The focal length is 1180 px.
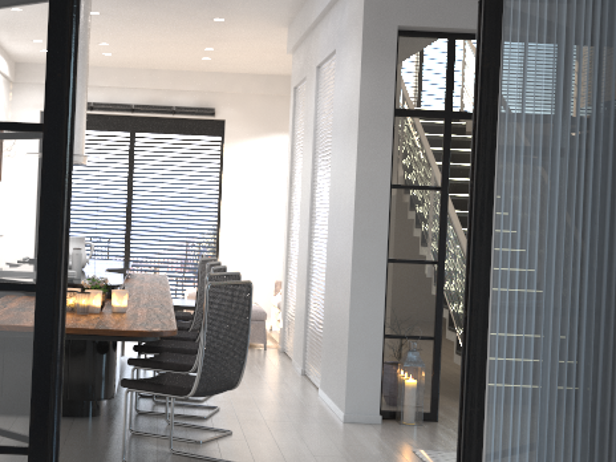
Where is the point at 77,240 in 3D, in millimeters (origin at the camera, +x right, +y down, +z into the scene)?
(-1803, 79, 9104)

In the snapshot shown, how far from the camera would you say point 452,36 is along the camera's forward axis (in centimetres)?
831

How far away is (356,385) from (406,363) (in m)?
0.37

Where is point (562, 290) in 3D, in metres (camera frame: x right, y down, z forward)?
(0.76, 0.18, 3.66)

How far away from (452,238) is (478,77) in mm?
6268

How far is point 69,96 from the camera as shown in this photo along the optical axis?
3682 mm

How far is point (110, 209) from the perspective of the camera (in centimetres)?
1648

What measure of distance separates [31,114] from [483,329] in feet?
5.28

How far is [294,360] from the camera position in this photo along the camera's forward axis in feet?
35.9

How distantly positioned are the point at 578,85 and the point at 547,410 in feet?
3.20

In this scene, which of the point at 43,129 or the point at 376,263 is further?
the point at 376,263

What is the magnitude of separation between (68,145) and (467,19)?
16.2 feet

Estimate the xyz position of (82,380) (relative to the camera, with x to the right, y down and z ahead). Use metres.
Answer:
(-1.44, 0.96, 7.43)

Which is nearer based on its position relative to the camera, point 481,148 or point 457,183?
point 481,148

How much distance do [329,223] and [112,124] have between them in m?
7.79

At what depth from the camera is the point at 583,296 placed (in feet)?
11.9

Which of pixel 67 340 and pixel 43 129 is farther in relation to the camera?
pixel 67 340

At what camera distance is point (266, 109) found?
644 inches

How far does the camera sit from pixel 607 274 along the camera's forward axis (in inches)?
145

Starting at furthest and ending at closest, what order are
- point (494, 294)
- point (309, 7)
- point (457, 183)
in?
1. point (457, 183)
2. point (309, 7)
3. point (494, 294)

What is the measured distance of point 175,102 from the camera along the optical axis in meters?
16.2

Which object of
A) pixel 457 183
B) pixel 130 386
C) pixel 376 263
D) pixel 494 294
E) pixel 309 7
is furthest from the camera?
pixel 457 183

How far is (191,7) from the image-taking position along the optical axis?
11.2m
